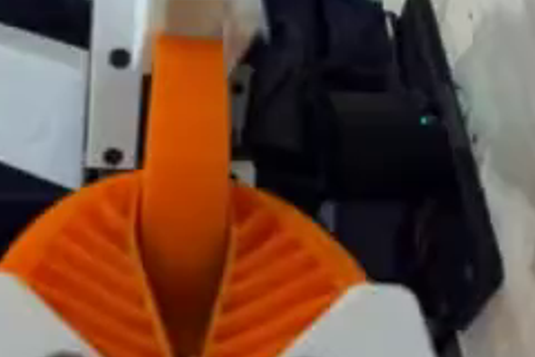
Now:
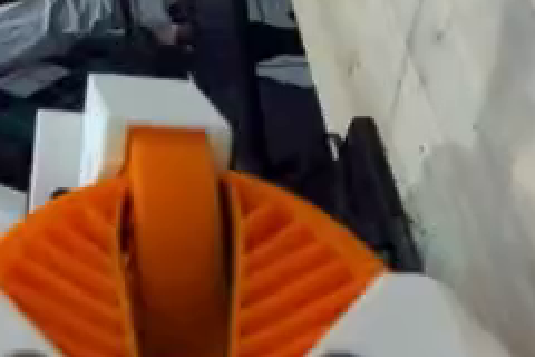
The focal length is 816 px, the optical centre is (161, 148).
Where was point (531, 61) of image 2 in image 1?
out of view
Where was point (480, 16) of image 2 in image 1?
out of view
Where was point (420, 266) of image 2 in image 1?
[463, 125]
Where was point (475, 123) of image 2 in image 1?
out of view
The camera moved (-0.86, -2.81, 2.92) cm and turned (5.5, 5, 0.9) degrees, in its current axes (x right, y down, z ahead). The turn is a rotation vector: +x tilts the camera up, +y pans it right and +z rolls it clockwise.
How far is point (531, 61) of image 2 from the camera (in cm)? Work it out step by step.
In image 1: out of view, so can't triangulate
Depth ≈ 33.6 cm
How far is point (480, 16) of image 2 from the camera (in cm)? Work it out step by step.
In image 1: out of view, so can't triangulate
Depth ≈ 38.1 cm
